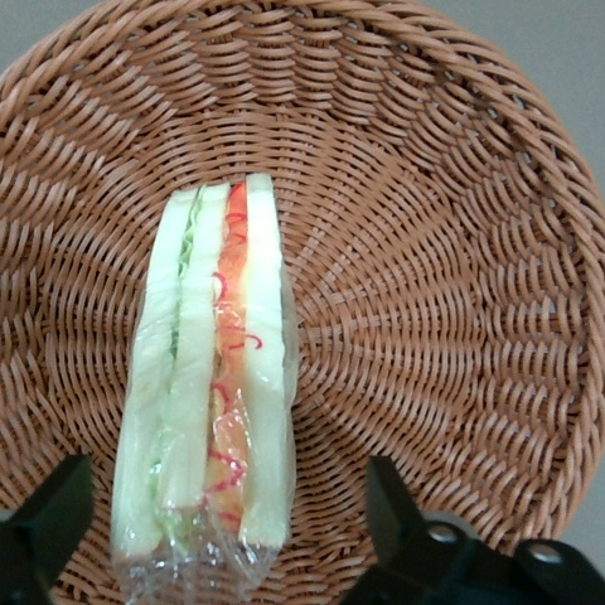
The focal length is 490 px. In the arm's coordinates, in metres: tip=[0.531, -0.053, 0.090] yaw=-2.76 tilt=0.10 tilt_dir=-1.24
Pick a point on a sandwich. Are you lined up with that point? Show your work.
Sandwich: at (209, 378)
Spot straight below the gripper: (233, 465)
Error right in the image ≈ -0.005 m
Error up in the image ≈ 0.034 m
Image right, in the arm's axes = (cos(yaw), sin(yaw)) = (cos(-2.76), sin(-2.76)) = (-0.928, -0.372)
Image up, in the arm's axes = (-sin(yaw), cos(yaw)) = (0.372, -0.928)
Move = error right * image right + error up * image up = -0.005 * (-0.928, -0.372) + 0.034 * (0.372, -0.928) = (0.017, -0.030) m
Goal = tip + move = (0.531, -0.053) + (0.017, -0.030) = (0.548, -0.083) m
Length of the move = sqrt(0.017^2 + (-0.030)^2) = 0.034 m
Lined up (within 0.02 m)? 0.034 >= 0.02, so no
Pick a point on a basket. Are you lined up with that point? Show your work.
Basket: at (468, 316)
Spot straight below the gripper: (233, 465)
Error right in the image ≈ 0.109 m
Error up in the image ≈ 0.043 m
Image right, in the arm's axes = (cos(yaw), sin(yaw)) = (cos(-2.76), sin(-2.76)) = (-0.928, -0.372)
Image up, in the arm's axes = (-sin(yaw), cos(yaw)) = (0.372, -0.928)
Move = error right * image right + error up * image up = 0.109 * (-0.928, -0.372) + 0.043 * (0.372, -0.928) = (-0.085, -0.080) m
Goal = tip + move = (0.531, -0.053) + (-0.085, -0.080) = (0.446, -0.133) m
Length of the move = sqrt((-0.085)^2 + (-0.080)^2) = 0.117 m
Lined up (within 0.02 m)? 0.117 >= 0.02, so no
